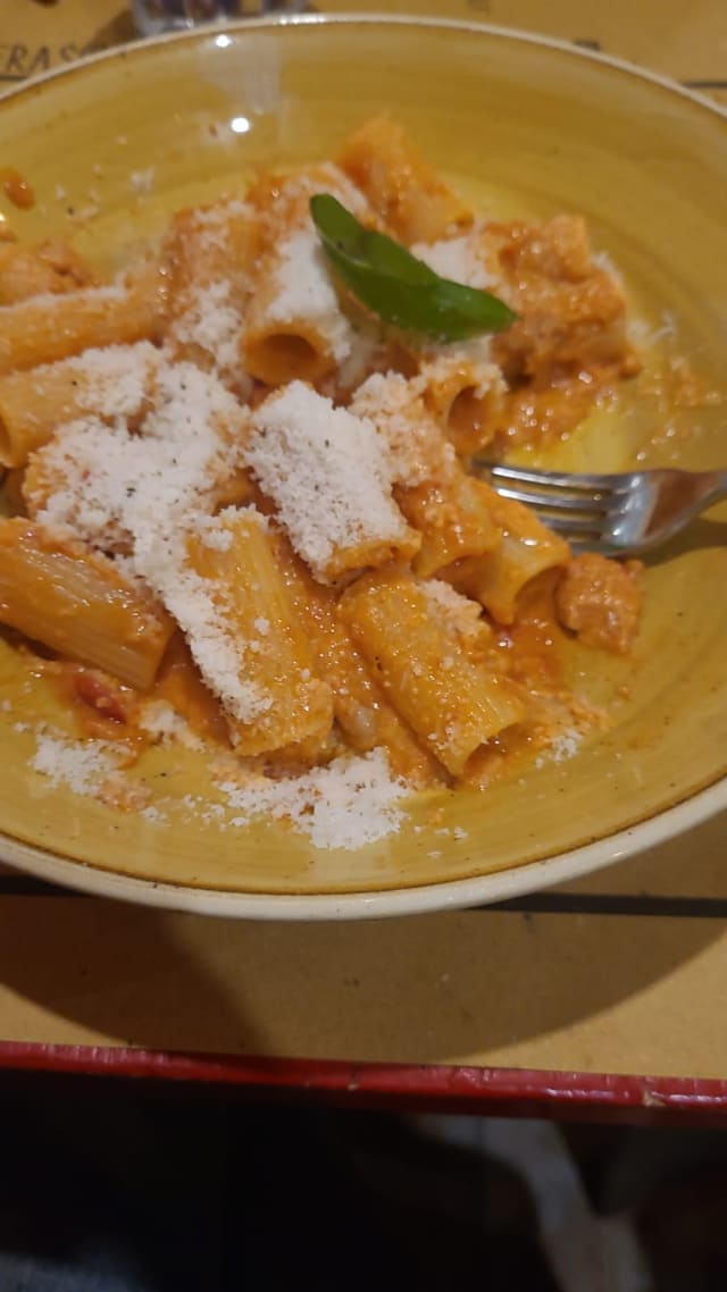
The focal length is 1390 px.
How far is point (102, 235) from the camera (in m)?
0.332
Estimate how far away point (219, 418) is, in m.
0.283
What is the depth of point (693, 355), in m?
0.305
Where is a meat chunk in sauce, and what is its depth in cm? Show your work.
Pixel: (600, 601)
Opposite edges: (586, 552), (616, 653)
Size in pixels = sqrt((616 - 586)**2 + (653 - 552)**2) = 105 px
True size ~ 2.1 cm
Distance = focal length * true size / size in pixels = 1390 * 2.1 / 105 = 27.8 cm
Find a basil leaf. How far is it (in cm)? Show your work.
Pixel: (401, 280)
Opposite edges: (310, 214), (500, 329)
Size in pixels = sqrt((500 - 310)**2 + (329 - 214)**2) = 222 px
True size ~ 4.6 cm
Distance = focal length * true size / size in pixels = 1390 * 4.6 / 222 = 28.8 cm
